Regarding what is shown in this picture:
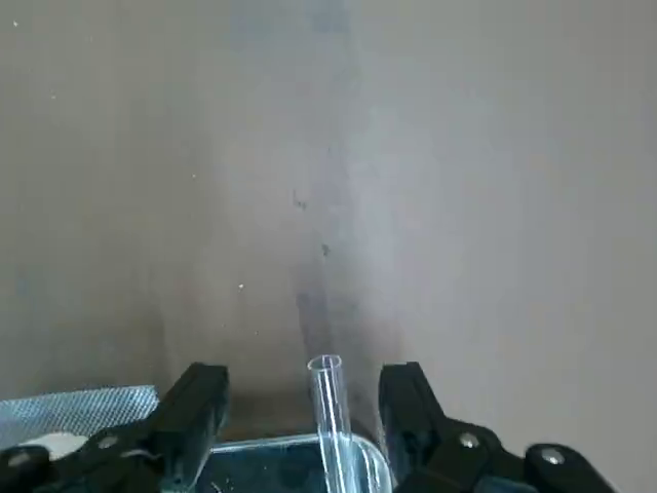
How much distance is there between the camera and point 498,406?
0.809 feet

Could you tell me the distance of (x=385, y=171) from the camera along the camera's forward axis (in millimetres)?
256

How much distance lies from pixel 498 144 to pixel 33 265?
310mm

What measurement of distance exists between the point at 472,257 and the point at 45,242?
0.274 meters

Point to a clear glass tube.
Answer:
(330, 410)

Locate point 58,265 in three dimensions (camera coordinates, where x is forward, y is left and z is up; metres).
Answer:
(0.252, 0.176, -0.009)

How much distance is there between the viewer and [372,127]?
0.257 metres

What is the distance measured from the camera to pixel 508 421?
0.807ft

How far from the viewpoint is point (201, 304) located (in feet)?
0.823

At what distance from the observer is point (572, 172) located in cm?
25.5

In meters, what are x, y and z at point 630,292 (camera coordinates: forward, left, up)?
(0.250, -0.190, -0.026)

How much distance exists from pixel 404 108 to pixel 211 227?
14.7 cm

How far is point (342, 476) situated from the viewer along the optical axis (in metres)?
0.244

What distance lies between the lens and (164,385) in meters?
0.248

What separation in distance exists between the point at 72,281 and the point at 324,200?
0.170 m
